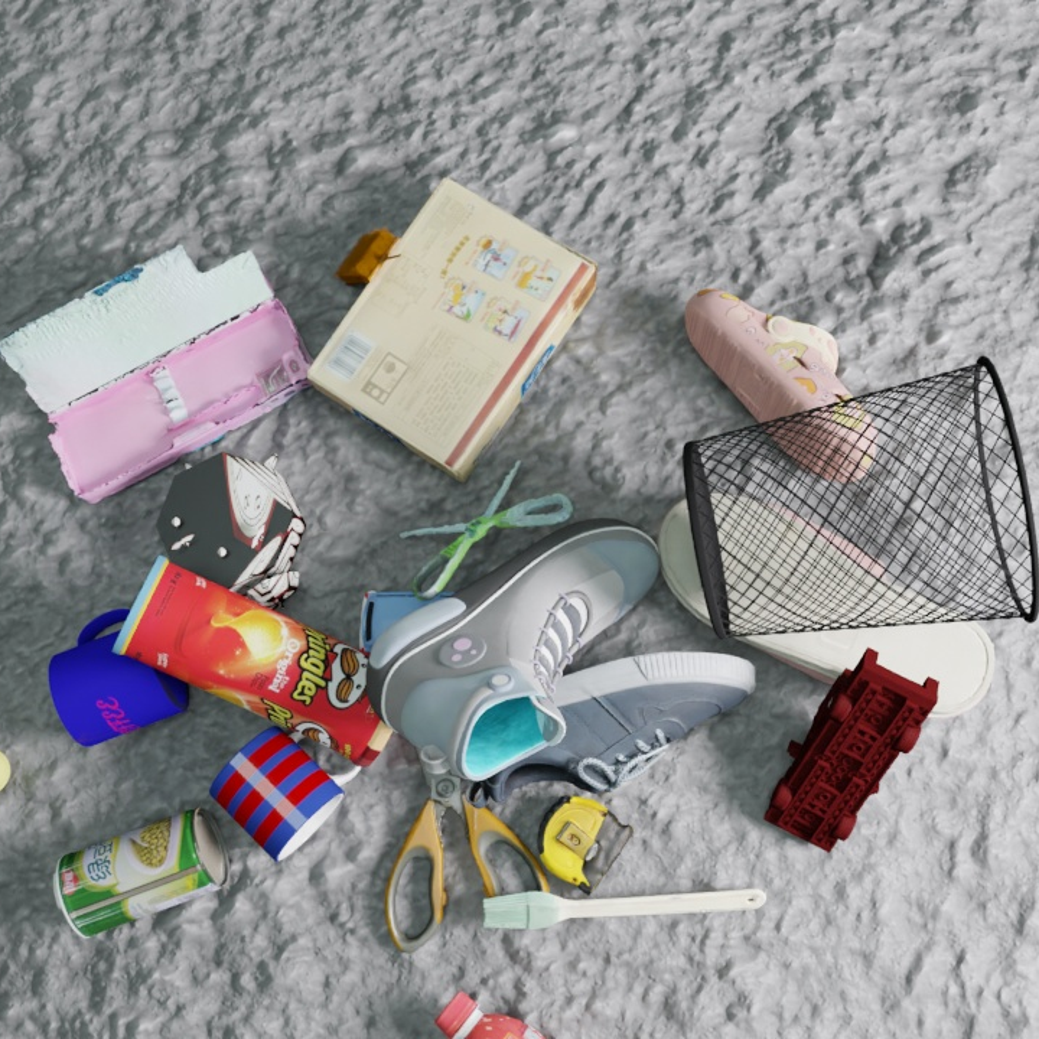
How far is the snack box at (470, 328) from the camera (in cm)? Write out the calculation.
Edges: (522, 221), (383, 430)
Real size across the view ≈ 20.8 cm
Size in pixels = √((522 − 383)² + (430 − 221)²) = 251 px
Focal length ≈ 1320 px
Depth = focal length × real size / size in pixels = 1320 × 20.8 / 251 = 109.4 cm
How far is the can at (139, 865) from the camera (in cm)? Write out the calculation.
Edges: (57, 903), (219, 844)
Real size across the view ≈ 13.6 cm
Size in pixels = √((219 − 57)² + (903 − 844)²) = 172 px
Depth = focal length × real size / size in pixels = 1320 × 13.6 / 172 = 104.4 cm
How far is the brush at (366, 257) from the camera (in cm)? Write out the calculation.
Edges: (387, 229), (346, 284)
Real size across the view ≈ 5.6 cm
Size in pixels = √((387 − 346)² + (284 − 229)²) = 69 px
Depth = focal length × real size / size in pixels = 1320 × 5.6 / 69 = 107.1 cm
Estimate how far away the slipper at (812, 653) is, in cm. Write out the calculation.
Edges: (659, 549), (989, 688)
Real size across the view ≈ 27.9 cm
Size in pixels = √((989 − 659)² + (688 − 549)²) = 358 px
Depth = focal length × real size / size in pixels = 1320 × 27.9 / 358 = 102.9 cm
